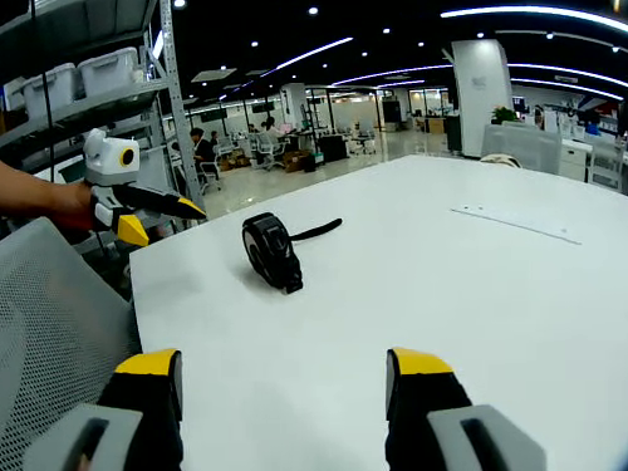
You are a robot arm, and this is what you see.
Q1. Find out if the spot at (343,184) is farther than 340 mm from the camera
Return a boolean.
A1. True

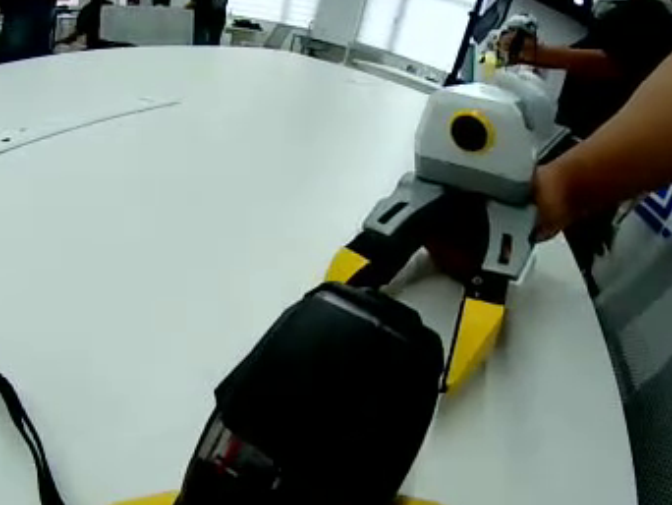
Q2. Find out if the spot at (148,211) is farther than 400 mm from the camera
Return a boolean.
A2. False

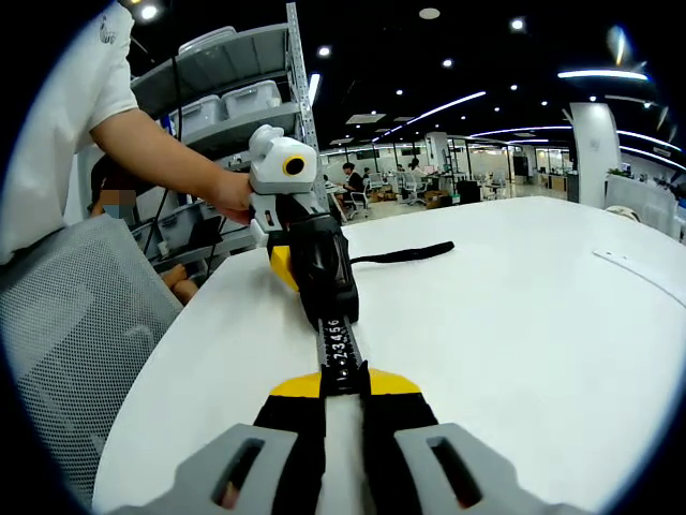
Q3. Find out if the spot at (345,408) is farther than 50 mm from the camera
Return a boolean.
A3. True

